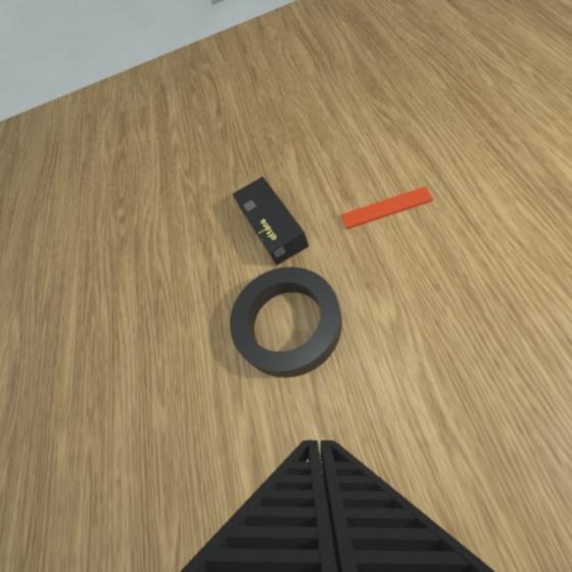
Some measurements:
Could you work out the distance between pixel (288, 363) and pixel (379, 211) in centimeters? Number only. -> 20.8
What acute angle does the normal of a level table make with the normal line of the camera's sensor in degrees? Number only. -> 32
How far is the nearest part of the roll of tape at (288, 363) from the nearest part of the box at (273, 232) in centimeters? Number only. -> 1.9
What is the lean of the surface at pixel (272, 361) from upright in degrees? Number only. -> 90
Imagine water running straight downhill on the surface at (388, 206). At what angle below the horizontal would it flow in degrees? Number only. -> 1
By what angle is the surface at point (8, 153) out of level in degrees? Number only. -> 0
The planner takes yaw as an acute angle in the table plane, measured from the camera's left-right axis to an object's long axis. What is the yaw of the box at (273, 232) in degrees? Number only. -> 62
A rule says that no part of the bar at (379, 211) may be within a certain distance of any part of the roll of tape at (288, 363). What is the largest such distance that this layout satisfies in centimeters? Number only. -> 7.7
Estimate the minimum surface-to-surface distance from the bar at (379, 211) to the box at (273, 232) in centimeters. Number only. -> 4.9
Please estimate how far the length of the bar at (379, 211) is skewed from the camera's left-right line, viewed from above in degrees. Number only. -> 13
